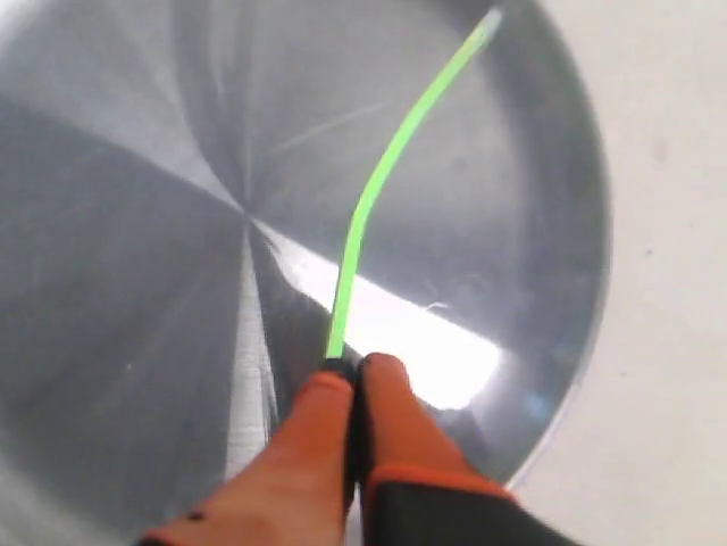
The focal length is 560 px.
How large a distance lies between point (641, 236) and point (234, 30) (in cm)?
17.1

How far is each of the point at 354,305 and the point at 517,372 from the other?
6.3cm

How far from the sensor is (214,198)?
0.663 ft

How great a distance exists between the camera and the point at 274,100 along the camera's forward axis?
0.207 m

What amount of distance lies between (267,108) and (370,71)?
41 mm

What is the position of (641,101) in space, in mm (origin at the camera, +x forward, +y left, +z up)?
(220, -109, 58)

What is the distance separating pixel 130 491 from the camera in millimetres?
191

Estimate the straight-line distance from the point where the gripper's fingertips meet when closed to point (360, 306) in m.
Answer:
0.082

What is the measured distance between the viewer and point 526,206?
0.681 ft

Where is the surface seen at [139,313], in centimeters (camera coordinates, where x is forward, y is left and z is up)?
(19.7, 7.8, -2.2)

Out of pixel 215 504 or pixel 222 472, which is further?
pixel 222 472

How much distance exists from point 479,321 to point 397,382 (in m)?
0.109

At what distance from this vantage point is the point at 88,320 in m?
0.195

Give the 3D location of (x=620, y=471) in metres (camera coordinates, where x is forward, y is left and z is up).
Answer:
(0.206, -0.094, -0.081)

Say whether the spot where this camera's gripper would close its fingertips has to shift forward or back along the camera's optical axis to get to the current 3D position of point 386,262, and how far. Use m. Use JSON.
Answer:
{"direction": "forward", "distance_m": 0.084}

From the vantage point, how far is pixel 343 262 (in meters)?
0.203

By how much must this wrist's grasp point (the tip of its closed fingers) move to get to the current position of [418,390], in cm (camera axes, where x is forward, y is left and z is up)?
(8.0, -2.1, -1.8)

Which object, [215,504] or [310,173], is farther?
[310,173]

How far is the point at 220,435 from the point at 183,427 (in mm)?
13

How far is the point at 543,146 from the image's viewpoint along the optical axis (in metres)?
0.206

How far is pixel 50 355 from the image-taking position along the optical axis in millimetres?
193

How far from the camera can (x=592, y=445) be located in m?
0.207

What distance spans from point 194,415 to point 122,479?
31mm

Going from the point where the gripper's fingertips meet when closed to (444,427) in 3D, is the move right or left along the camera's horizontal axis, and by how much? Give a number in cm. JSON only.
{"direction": "right", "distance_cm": 3.0}
